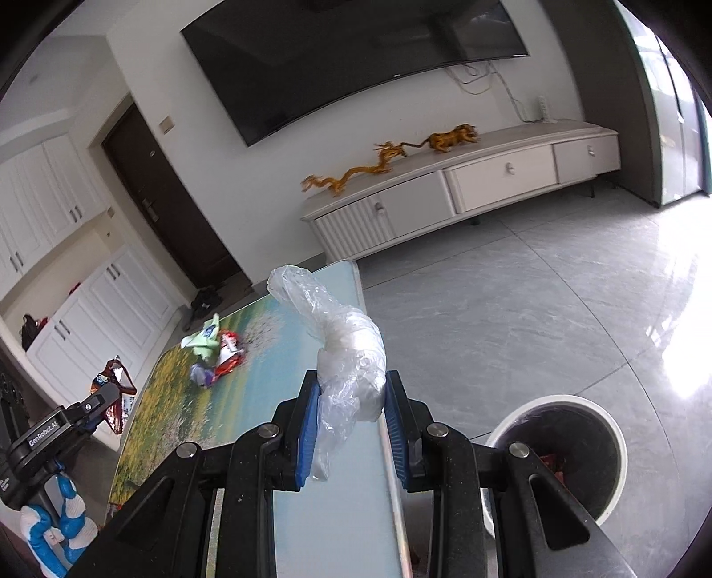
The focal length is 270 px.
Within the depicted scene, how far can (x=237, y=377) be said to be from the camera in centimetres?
38.7

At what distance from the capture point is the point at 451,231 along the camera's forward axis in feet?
4.286

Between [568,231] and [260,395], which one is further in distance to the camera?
[568,231]

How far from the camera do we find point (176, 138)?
3.483ft

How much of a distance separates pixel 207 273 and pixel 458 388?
93.89 inches

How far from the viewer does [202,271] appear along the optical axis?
2308mm

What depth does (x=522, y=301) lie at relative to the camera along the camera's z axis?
31.73 inches

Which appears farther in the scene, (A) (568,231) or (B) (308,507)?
(A) (568,231)

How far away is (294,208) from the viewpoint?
1.369 m

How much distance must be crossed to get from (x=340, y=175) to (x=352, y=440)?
1.290 metres

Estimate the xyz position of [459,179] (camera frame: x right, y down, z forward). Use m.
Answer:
(0.458, -0.555, 1.012)

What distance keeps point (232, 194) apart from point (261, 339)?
1207mm

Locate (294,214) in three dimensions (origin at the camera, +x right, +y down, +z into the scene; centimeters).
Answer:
(-30.6, -50.8, 138.8)

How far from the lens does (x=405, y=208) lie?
109.7 centimetres

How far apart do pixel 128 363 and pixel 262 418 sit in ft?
6.704

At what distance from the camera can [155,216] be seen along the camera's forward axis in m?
1.922

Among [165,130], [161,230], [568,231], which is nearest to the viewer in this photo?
[568,231]

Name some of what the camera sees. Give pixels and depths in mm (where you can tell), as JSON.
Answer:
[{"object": "scrunched clear plastic bag", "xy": [351, 356]}, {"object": "red wrapper", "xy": [228, 351], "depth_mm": 391}, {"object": "white round bin", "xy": [574, 453]}, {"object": "white low cabinet", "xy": [467, 195], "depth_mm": 1059}, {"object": "table", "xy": [329, 525], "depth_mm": 178}]
